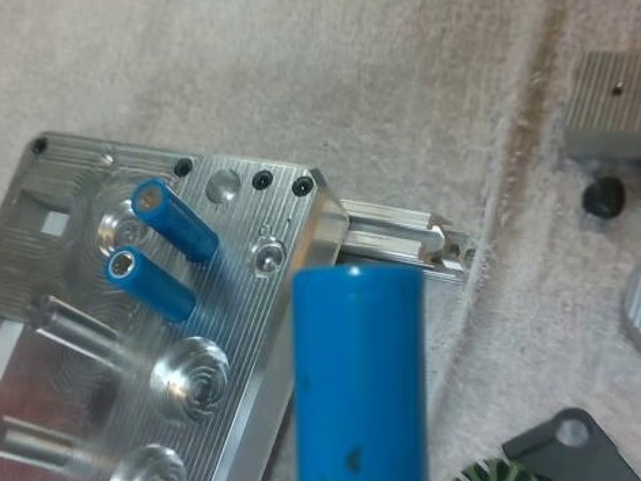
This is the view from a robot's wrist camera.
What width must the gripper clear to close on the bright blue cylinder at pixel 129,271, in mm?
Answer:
16 mm
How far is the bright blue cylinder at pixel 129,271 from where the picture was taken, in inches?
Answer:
13.0 in
